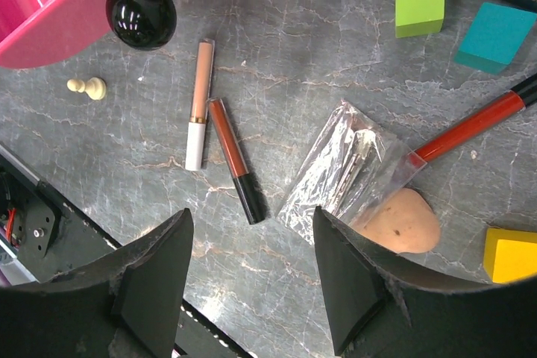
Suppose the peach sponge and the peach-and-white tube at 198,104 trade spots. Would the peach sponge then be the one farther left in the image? yes
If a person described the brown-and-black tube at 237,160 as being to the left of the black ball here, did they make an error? yes
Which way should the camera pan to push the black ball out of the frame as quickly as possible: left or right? right
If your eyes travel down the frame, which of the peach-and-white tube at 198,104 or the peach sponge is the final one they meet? the peach sponge
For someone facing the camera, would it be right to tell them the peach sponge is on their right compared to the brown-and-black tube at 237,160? no
